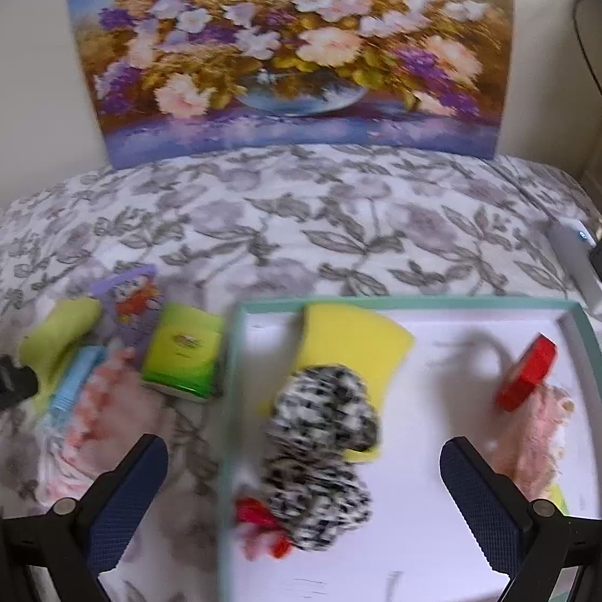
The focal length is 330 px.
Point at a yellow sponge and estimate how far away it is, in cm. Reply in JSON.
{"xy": [352, 336], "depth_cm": 20.7}
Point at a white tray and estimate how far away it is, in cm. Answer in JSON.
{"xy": [408, 582], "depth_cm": 15.6}
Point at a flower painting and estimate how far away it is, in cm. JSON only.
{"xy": [438, 74], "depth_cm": 28.7}
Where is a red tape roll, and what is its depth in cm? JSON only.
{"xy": [533, 368], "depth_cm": 16.5}
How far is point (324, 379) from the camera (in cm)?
14.2
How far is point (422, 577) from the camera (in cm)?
15.6
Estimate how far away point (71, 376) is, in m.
0.206
